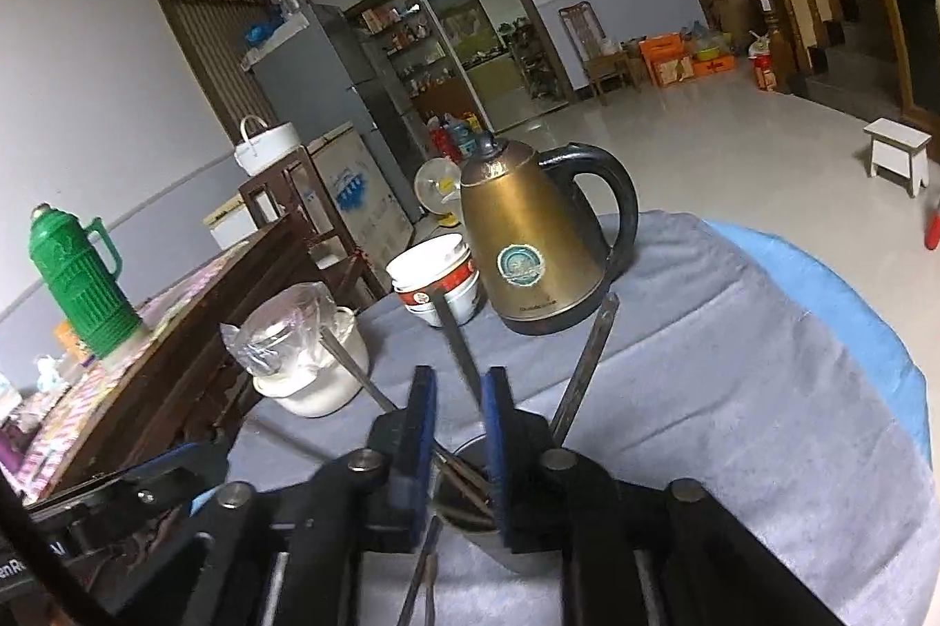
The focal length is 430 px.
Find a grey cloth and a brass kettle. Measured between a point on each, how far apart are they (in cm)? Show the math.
Grey cloth: at (721, 385), depth ≈ 31.4 cm
Brass kettle: at (544, 258), depth ≈ 45.2 cm
Gap in the image plane ≈ 18.2 cm
Depth gap = 45.2 - 31.4 = 13.8 cm
Straight-line distance = √(gap in the image plane² + depth gap²) = √(18.2² + 13.8²) = 22.8 cm
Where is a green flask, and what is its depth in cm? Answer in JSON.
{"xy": [92, 292], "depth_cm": 53.9}
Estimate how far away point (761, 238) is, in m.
0.428
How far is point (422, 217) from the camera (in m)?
3.076
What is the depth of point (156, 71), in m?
1.760
